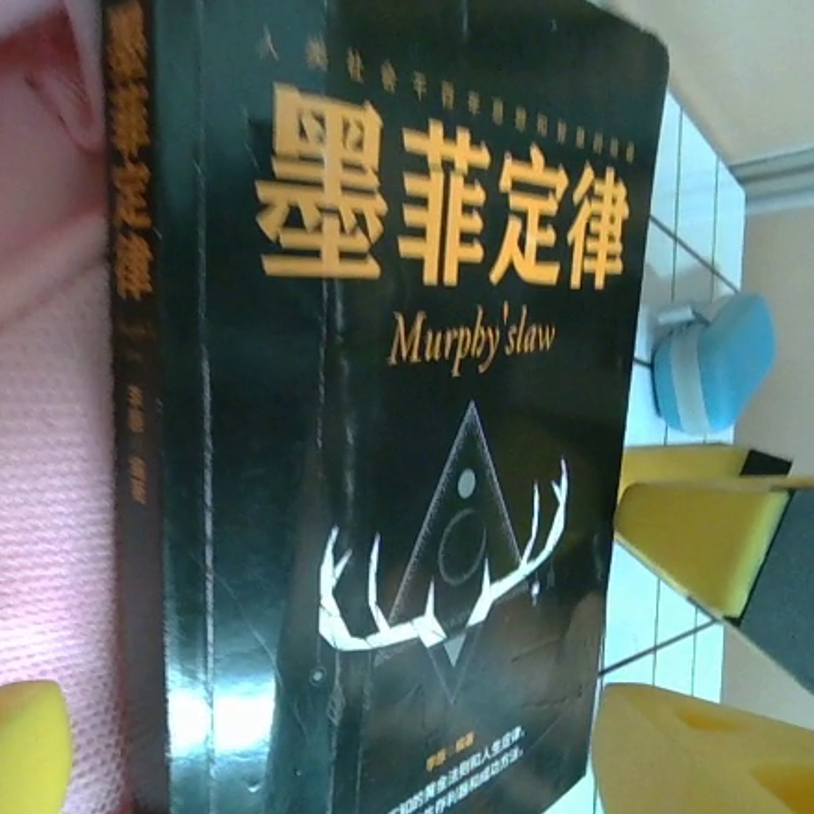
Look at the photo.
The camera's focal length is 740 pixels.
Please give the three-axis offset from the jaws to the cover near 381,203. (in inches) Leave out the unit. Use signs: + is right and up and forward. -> (0.3, 2.1, 2.5)
